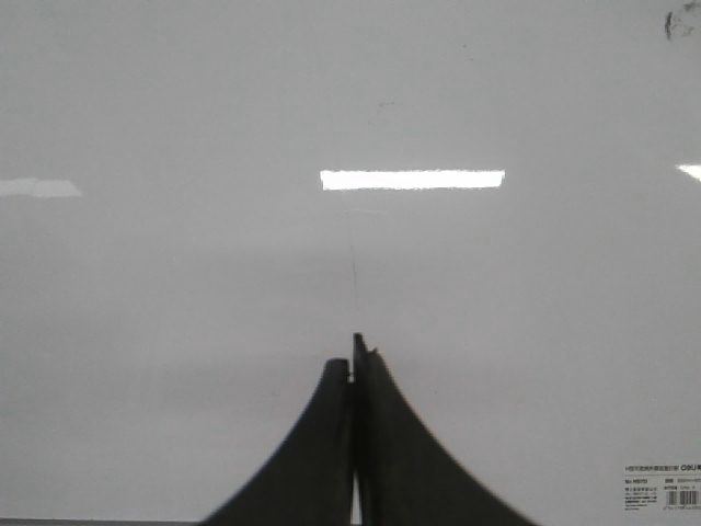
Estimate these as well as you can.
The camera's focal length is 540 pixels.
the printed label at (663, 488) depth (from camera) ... 31.0 centimetres
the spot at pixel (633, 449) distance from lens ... 30.9 centimetres
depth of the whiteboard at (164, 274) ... 31.3 centimetres
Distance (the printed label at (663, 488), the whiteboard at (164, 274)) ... 31.1 centimetres
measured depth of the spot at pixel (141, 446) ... 32.0 centimetres
